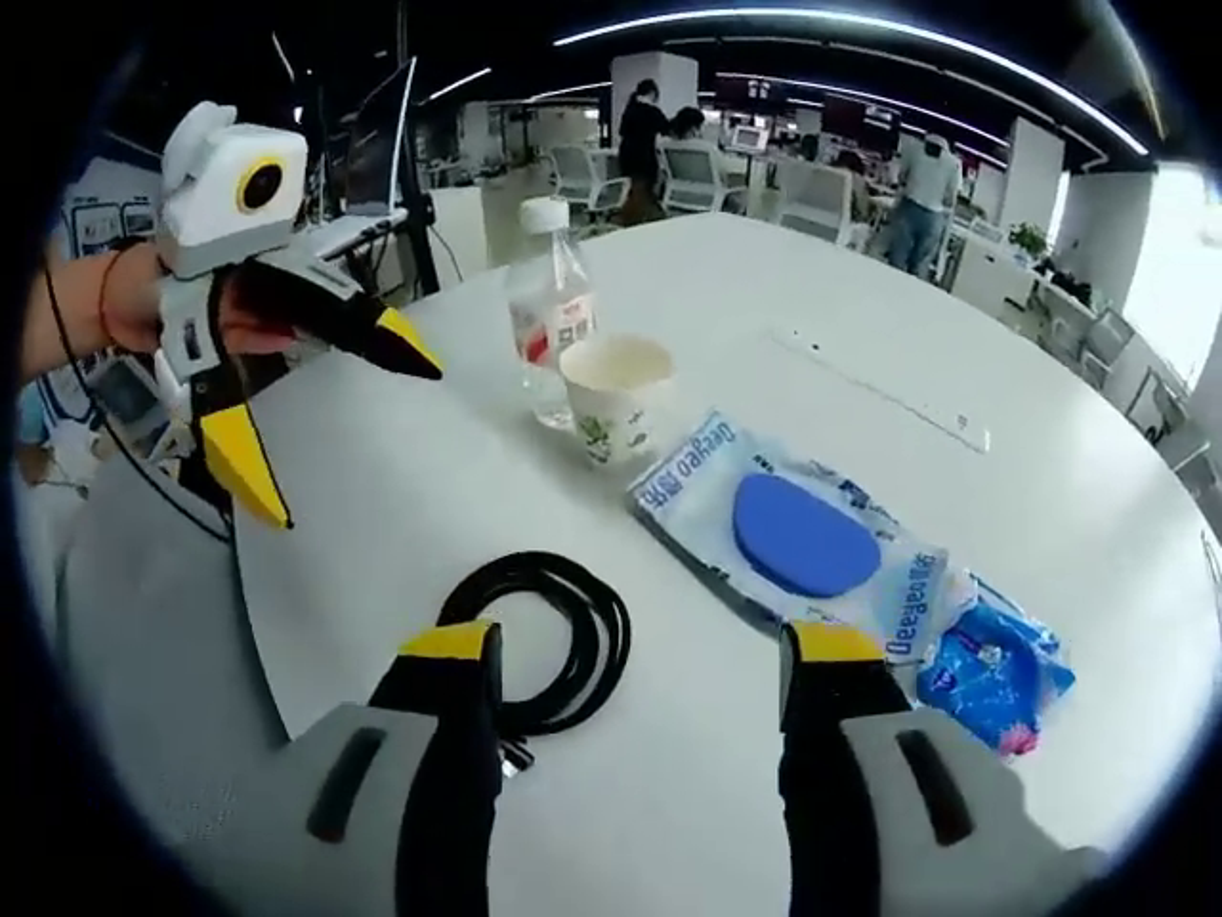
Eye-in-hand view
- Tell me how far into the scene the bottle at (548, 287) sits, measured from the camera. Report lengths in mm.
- About 240 mm from the camera.
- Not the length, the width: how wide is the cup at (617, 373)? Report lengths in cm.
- The cup at (617, 373): about 5.5 cm.
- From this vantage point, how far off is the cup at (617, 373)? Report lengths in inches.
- I'd estimate 10.2 in.
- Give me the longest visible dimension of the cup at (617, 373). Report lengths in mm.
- It's about 88 mm long.
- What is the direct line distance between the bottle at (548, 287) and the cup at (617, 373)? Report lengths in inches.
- Best guess: 2.8 in.
